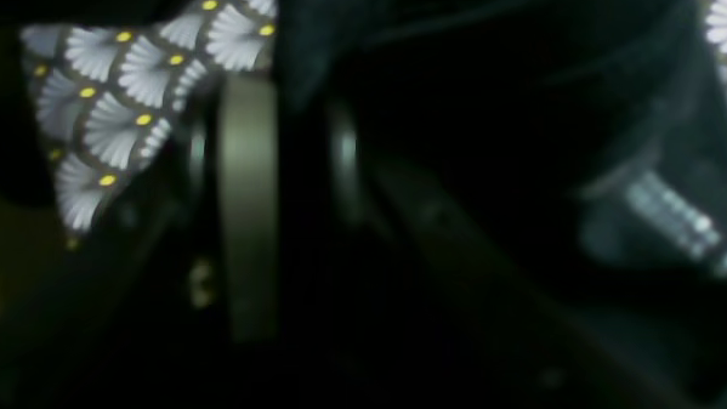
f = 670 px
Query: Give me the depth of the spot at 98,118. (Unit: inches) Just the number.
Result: 9.5
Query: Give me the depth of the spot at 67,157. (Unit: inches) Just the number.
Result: 9.5
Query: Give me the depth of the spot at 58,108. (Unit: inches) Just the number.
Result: 9.6
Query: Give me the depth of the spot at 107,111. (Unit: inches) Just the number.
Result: 9.5
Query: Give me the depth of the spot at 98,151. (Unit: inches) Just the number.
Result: 9.4
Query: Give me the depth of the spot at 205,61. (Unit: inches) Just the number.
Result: 9.5
